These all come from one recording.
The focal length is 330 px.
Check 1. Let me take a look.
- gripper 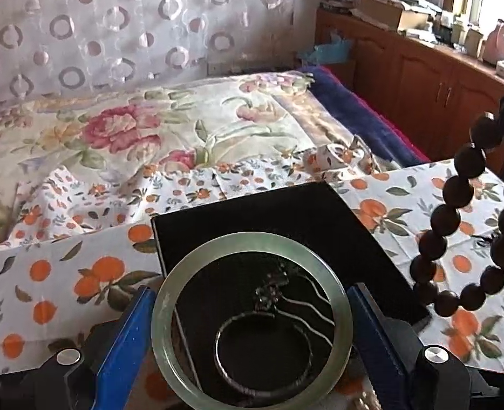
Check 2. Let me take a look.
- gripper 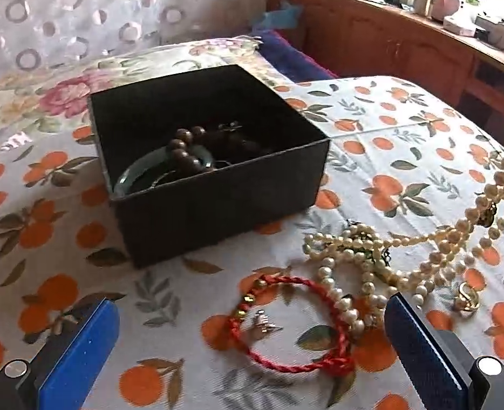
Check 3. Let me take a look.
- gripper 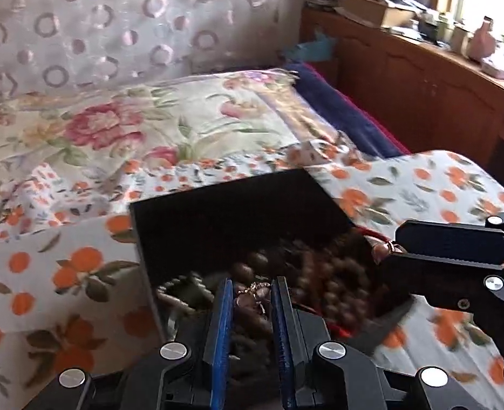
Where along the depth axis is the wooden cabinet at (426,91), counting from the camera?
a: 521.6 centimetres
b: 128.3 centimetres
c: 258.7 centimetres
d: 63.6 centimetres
b: 128.3 centimetres
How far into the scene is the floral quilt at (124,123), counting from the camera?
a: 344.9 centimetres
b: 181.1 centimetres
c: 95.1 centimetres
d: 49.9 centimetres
c: 95.1 centimetres
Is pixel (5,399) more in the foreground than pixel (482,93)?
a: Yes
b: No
a: Yes
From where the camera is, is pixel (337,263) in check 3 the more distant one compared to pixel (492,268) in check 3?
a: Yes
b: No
a: Yes
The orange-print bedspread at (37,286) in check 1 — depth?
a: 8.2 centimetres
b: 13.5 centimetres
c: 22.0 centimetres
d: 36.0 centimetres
c: 22.0 centimetres
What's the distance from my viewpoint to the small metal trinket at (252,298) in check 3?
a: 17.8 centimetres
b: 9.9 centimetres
a: 17.8 centimetres
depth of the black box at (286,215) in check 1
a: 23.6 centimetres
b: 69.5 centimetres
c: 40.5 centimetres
a: 23.6 centimetres
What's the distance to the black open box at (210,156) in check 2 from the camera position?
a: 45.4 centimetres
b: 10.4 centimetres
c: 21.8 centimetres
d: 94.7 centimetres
c: 21.8 centimetres
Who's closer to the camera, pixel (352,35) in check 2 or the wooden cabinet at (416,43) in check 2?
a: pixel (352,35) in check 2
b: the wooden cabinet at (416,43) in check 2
b: the wooden cabinet at (416,43) in check 2
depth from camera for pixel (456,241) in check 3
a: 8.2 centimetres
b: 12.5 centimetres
b: 12.5 centimetres
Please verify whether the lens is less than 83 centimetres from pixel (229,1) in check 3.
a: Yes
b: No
b: No
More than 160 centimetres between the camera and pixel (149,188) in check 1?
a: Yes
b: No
b: No
